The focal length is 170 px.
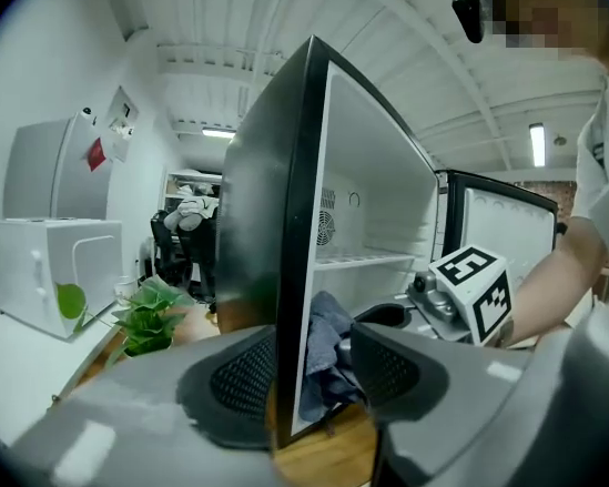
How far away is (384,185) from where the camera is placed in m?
0.43

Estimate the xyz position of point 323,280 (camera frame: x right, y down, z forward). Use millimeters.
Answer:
(50, 97, 435)

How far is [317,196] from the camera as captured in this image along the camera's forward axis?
0.388 feet

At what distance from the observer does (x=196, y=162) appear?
125.69 inches

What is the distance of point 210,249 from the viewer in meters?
1.33

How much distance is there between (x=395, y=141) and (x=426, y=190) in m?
0.21

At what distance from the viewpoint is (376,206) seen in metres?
0.46

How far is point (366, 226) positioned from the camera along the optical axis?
484 millimetres

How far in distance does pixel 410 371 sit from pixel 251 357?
82 mm

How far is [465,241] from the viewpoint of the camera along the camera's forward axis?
0.946 ft

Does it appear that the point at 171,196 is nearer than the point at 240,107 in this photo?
No

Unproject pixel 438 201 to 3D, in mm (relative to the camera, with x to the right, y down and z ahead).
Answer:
(322, -101, 330)

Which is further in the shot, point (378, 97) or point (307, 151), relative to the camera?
point (378, 97)

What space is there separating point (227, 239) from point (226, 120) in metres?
3.60

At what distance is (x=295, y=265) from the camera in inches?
4.49

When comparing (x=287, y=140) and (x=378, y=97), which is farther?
(x=378, y=97)

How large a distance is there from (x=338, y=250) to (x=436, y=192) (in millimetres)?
289
